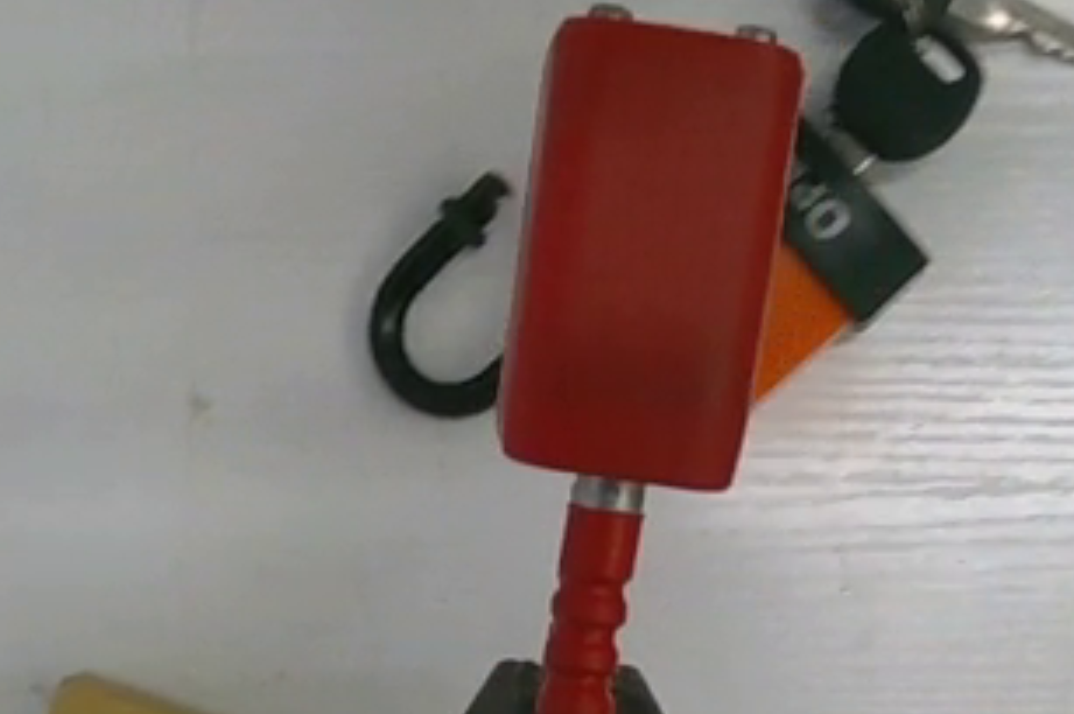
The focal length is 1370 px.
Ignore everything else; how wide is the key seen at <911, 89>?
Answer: 0.024 metres.
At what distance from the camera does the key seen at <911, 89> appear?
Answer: 0.227 metres.
